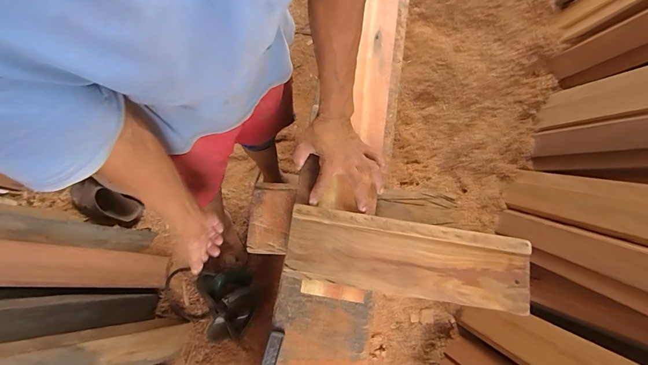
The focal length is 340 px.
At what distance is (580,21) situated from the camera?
2.728 ft

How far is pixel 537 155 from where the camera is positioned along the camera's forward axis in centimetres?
89.6

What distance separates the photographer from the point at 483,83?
907 mm

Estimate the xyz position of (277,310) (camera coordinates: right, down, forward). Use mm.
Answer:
(-84, 230, 605)

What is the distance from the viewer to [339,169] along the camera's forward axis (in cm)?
55.3

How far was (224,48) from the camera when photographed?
0.350m

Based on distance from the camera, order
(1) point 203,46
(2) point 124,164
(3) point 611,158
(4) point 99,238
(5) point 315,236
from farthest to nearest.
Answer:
1. (4) point 99,238
2. (3) point 611,158
3. (5) point 315,236
4. (2) point 124,164
5. (1) point 203,46

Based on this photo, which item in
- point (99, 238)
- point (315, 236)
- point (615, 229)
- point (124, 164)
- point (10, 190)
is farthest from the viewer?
point (10, 190)

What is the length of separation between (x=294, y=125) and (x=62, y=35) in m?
1.121

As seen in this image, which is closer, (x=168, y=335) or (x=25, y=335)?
(x=25, y=335)

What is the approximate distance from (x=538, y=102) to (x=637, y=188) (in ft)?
1.182

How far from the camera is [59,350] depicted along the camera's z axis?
734 millimetres

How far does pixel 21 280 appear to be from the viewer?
835 millimetres

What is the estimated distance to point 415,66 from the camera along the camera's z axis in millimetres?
904

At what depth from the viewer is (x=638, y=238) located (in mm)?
582

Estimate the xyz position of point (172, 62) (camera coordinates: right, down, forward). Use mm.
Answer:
(-144, -115, 322)

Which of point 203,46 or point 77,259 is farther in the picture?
point 77,259

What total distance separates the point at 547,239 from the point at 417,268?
0.395 metres

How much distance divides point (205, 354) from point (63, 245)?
0.544 metres

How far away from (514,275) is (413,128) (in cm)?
48.3

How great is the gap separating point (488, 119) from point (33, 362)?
1.177 meters

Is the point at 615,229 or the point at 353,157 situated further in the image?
the point at 615,229

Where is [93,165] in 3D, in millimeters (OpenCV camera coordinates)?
(-273, -20, 400)
